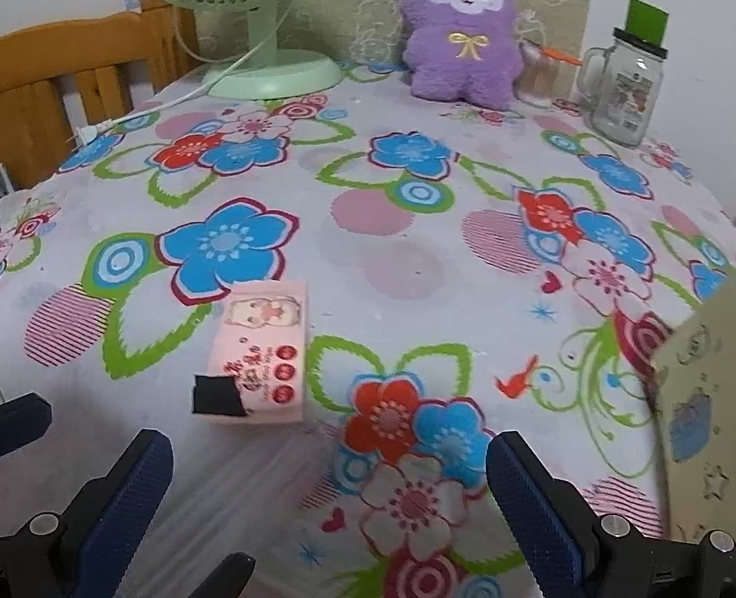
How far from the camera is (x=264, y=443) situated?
0.160 meters

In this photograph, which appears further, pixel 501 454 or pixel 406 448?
pixel 406 448

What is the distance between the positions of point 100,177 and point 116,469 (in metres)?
0.307

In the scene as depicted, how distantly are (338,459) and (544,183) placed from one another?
28.3 cm

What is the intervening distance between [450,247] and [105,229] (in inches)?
8.97

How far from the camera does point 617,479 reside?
6.12 inches

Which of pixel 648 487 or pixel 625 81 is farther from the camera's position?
pixel 625 81

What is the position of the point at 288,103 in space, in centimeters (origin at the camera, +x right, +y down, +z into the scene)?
(-8.0, -20.8, 41.1)

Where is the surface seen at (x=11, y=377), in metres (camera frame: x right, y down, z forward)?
(-0.185, 0.039, 0.162)

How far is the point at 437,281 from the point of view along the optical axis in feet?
0.762

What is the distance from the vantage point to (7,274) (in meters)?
0.214

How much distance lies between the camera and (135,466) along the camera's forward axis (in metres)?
0.085

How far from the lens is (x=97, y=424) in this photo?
15.5cm

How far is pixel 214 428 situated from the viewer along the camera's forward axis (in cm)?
16.2

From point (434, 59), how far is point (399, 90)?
0.061 m

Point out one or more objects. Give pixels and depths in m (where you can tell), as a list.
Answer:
- glass mug jar (626, 88)
- purple plush toy (460, 33): 0.398 m
- pink tissue pack (263, 358): 0.169 m
- flowered tablecloth (401, 247): 0.250 m

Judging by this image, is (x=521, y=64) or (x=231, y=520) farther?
(x=521, y=64)

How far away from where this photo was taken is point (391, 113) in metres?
0.402
